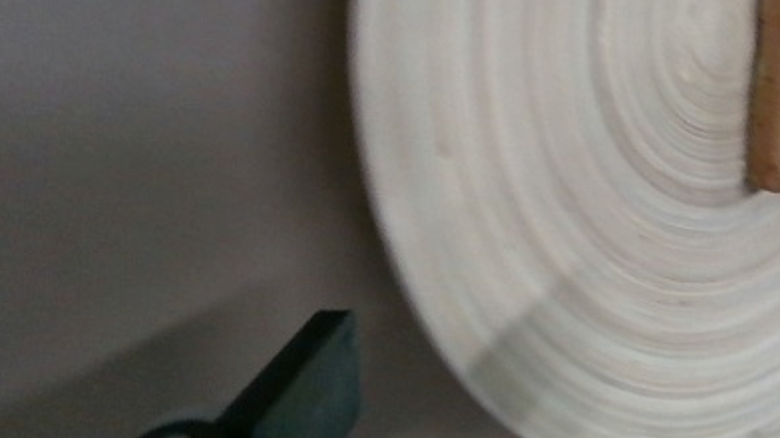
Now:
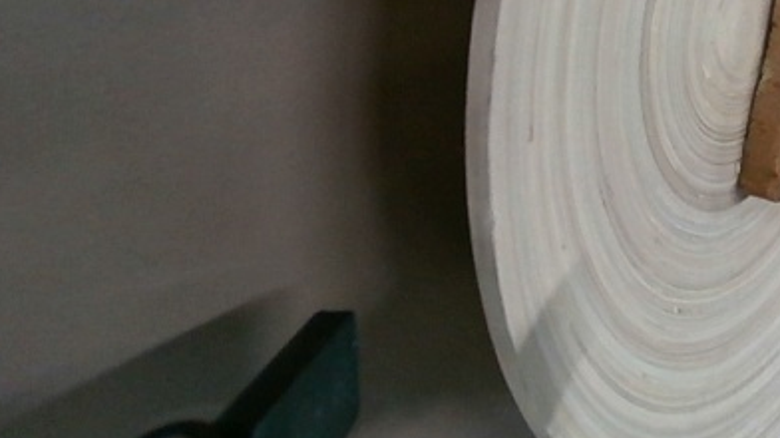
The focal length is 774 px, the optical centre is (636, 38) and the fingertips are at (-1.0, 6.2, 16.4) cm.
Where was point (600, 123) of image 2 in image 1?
[549, 134]
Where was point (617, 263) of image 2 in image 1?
[591, 261]
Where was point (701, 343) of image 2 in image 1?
[712, 332]
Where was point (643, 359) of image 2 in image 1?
[634, 348]
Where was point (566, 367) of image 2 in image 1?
[536, 367]
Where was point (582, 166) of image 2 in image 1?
[528, 174]
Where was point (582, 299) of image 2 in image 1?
[545, 297]
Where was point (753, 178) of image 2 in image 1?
[756, 172]
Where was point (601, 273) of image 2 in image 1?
[570, 271]
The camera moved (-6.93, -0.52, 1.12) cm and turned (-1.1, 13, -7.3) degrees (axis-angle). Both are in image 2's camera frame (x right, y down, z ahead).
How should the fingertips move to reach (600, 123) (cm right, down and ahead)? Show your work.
In image 1: (549, 134)
Lens distortion: small
With the camera's turn undone = (549, 134) rotated by (1.1, -13, 7.3) degrees = (353, 100)
Shift in x = 353 - 600 = -247 px
Pixels from centre = 353 - 636 = -283 px
Depth = (focal length · move right - pixels from centre · move ahead) / shift = (774 · (-6.93) - (-283) · 1.12) / (-247) = (-5363.82 - (-316.96)) / (-247) = -5046.86 / (-247) = 20.4 cm
Right of the camera = (x - centre x) · depth / focal length = (600 - 636) · 20.4 / 774 = -0.9 cm
Down from the camera = (y - centre y) · depth / focal length = (123 - 38) · 20.4 / 774 = 2.2 cm
From the fingertips = (right, down, depth) - fingertips = (-0.9, 2.2, 20.4) - (-1.0, 6.2, 16.4) = (0.1, -4.0, 4.0) cm
Would the fingertips close on that exact spot? no
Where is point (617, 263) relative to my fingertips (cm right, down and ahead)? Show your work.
In image 1: (591, 261)
Lens distortion: small
With the camera's turn undone = (591, 261) rotated by (1.1, -13, 7.3) degrees = (382, 235)
Shift in x = 382 - 617 = -235 px
Pixels from centre = 382 - 636 = -254 px
Depth = (focal length · move right - pixels from centre · move ahead) / shift = (774 · (-6.93) - (-254) · 1.12) / (-235) = (-5363.82 - (-284.48)) / (-235) = -5079.34 / (-235) = 21.6 cm
Right of the camera = (x - centre x) · depth / focal length = (617 - 636) · 21.6 / 774 = -0.5 cm
Down from the camera = (y - centre y) · depth / focal length = (263 - 38) · 21.6 / 774 = 6.3 cm
From the fingertips = (right, down, depth) - fingertips = (-0.5, 6.3, 21.6) - (-1.0, 6.2, 16.4) = (0.5, 0.1, 5.2) cm
Would the fingertips close on that exact spot? no
